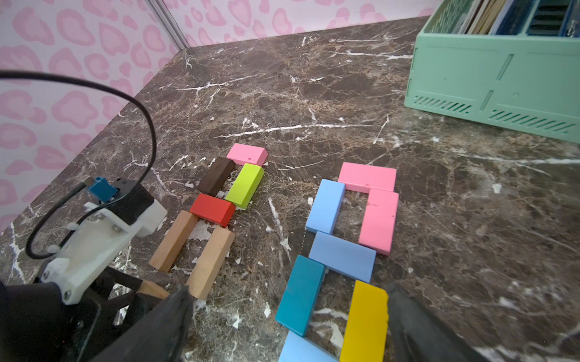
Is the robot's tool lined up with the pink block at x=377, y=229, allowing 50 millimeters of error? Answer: Nope
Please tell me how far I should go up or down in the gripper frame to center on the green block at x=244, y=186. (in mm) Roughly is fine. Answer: down: 45
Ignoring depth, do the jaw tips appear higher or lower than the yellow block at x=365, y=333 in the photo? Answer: Higher
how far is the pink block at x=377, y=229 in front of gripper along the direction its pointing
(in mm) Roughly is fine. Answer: 100
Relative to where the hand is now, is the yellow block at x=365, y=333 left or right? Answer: right
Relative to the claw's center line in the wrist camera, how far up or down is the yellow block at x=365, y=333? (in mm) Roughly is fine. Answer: down: 90
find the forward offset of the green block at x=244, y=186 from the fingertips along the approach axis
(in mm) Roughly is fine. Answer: 188
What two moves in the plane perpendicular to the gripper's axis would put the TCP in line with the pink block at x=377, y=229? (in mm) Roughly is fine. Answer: right: 89 / down: 43
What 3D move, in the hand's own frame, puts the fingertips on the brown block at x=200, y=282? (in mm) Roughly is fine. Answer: left: 101 / down: 111 / forward: 96
